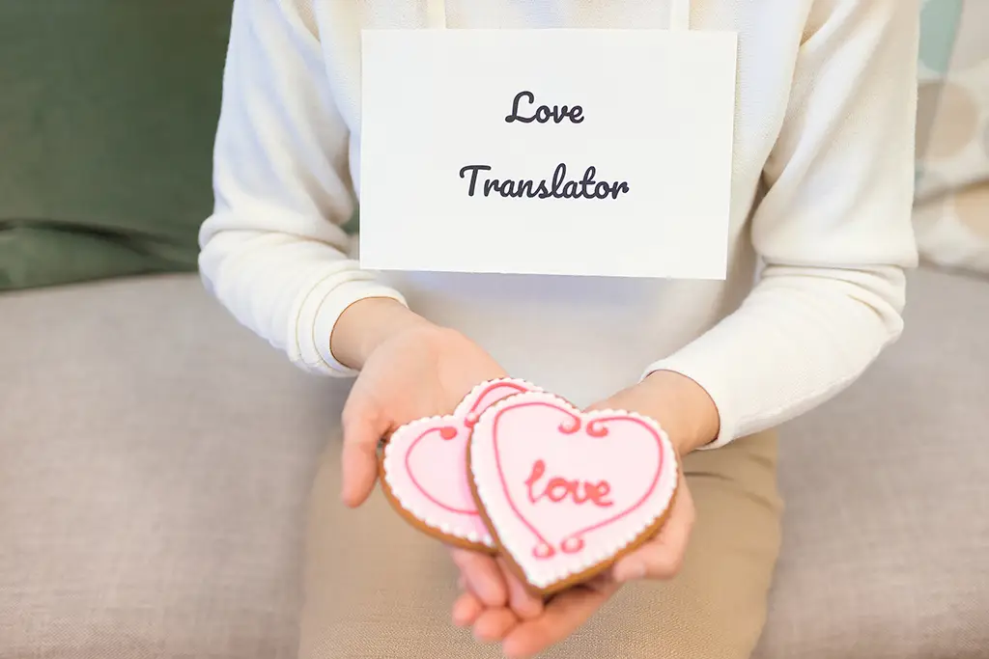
<question>200 mm of clearance, enough for the heart-shaped cookie @ 569,485?
A: No B: Yes</question>
<answer>B</answer>
<question>Longest side of the white paper sign @ 547,151 — how long?
A: 385 mm B: 254 mm</question>
<answer>B</answer>
<question>Find the real distance, not the image one, between the heart-shaped cookie @ 569,485 and the white paper sign @ 547,151.
A: 241 mm B: 478 mm C: 61 mm D: 121 mm</question>
<answer>A</answer>
<question>How far does the white paper sign @ 547,151 lie from the point of view of this shot?
A: 1389 mm B: 959 mm</question>
<answer>B</answer>
<question>depth from camera for the heart-shaped cookie @ 569,485
A: 859 mm B: 1613 mm</question>
<answer>A</answer>
